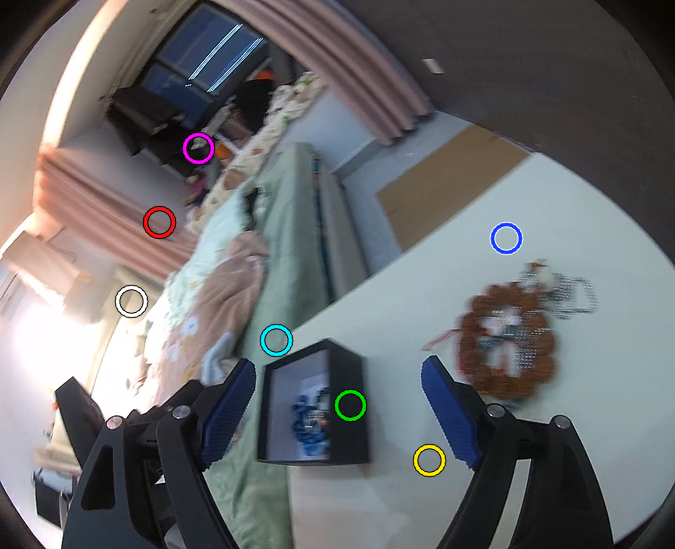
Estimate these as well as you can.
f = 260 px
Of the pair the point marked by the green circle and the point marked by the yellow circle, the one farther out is the point marked by the green circle.
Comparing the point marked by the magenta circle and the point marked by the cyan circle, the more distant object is the point marked by the magenta circle.
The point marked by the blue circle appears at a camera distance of 211 millimetres.
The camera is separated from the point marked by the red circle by 1692 millimetres.
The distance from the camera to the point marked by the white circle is 1915 millimetres.
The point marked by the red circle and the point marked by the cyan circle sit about 1944 millimetres from each other.
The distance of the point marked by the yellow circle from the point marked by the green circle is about 88 millimetres.
